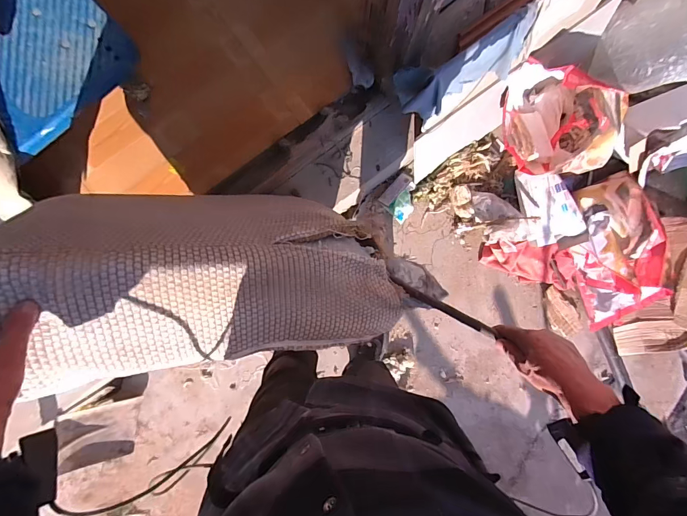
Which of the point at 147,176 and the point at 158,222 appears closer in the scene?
the point at 158,222

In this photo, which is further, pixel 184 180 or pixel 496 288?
pixel 496 288

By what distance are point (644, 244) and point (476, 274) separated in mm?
565

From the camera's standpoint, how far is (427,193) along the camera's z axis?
126.0 centimetres

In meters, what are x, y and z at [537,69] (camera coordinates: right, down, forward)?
(0.549, -0.530, 1.002)

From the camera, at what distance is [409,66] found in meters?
0.82

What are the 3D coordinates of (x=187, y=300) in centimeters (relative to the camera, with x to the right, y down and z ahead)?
(-20.6, 5.7, 50.7)

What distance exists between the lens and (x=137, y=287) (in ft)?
1.56

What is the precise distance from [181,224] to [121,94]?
0.74m

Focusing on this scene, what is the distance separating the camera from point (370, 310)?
2.085 ft

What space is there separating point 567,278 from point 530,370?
38.34 inches

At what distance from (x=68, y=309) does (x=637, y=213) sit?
148.9 cm

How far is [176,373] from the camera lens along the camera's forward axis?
1.29 meters

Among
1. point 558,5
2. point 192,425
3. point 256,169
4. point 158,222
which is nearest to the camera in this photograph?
point 158,222

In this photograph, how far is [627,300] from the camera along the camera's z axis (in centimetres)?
118.4

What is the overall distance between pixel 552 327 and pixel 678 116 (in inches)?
31.55

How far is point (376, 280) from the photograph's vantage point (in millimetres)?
644

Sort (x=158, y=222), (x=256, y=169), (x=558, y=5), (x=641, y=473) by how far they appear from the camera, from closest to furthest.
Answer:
(x=641, y=473) < (x=158, y=222) < (x=558, y=5) < (x=256, y=169)

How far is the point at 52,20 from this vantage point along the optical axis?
2.673 feet

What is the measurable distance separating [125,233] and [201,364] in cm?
90.6

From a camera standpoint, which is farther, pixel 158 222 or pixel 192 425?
pixel 192 425

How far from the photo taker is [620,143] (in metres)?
1.16

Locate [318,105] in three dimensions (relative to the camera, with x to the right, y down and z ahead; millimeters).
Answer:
(-68, -444, 1085)
